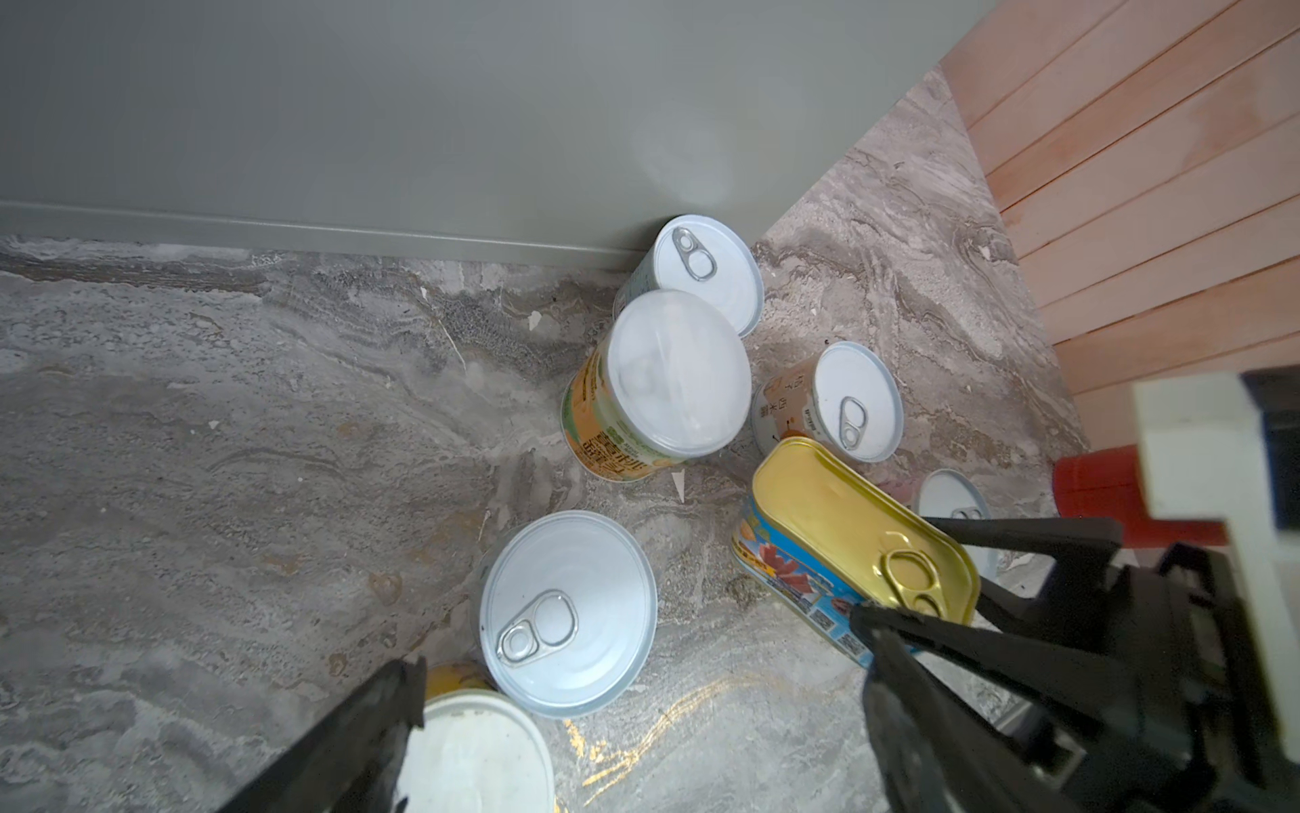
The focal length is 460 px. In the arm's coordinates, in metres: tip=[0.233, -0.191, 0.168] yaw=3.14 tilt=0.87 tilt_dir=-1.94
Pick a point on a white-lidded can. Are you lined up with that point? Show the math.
White-lidded can: pixel (697, 258)
Going straight down, the gripper lands at: (534, 635)
Error right in the image ≈ 0.082 m
Error up in the image ≈ 0.185 m
Image right, in the arm's axes = (cos(yaw), sin(yaw)) = (cos(3.14), sin(3.14)) = (-1.000, 0.002)
Image up, in the arm's axes = (-sin(yaw), cos(yaw)) = (-0.002, -1.000)
Move = error right × image right + error up × image up = 0.082 × (-1.000, 0.002) + 0.185 × (-0.002, -1.000) = (-0.082, -0.185) m
New position = tip + move = (0.233, -0.191) + (-0.082, -0.185) = (0.151, -0.376) m
Length of the move = √((-0.082)² + (-0.185)²) = 0.202 m
Lined up (within 0.02 m)? 0.202 ≥ 0.02, so no
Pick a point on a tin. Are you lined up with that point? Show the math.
Tin: pixel (828, 540)
Going straight down, the gripper lands at: (534, 635)
Error right in the image ≈ 0.119 m
Error up in the image ≈ 0.033 m
Image right, in the arm's axes = (cos(yaw), sin(yaw)) = (cos(3.14), sin(3.14)) = (-1.000, 0.002)
Image up, in the arm's axes = (-sin(yaw), cos(yaw)) = (-0.002, -1.000)
Move = error right × image right + error up × image up = 0.119 × (-1.000, 0.002) + 0.033 × (-0.002, -1.000) = (-0.119, -0.033) m
New position = tip + move = (0.233, -0.191) + (-0.119, -0.033) = (0.114, -0.224) m
Length of the move = √((-0.119)² + (-0.033)²) = 0.123 m
Lined up (within 0.02 m)? 0.123 ≥ 0.02, so no
